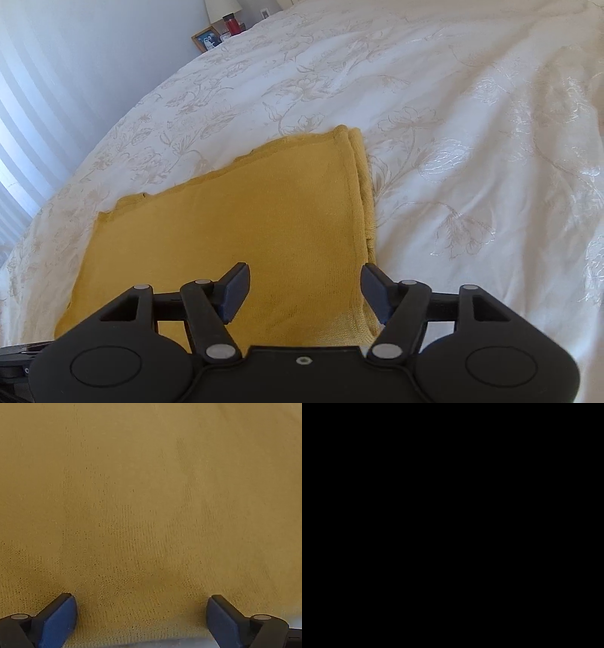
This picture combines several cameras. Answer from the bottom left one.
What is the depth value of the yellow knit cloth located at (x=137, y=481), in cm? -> 20.6 centimeters, roughly.
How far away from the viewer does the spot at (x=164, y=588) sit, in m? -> Around 0.165 meters.
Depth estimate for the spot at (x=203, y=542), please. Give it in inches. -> Depth: 7.5 inches.
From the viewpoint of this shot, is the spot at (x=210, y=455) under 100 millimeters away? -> No
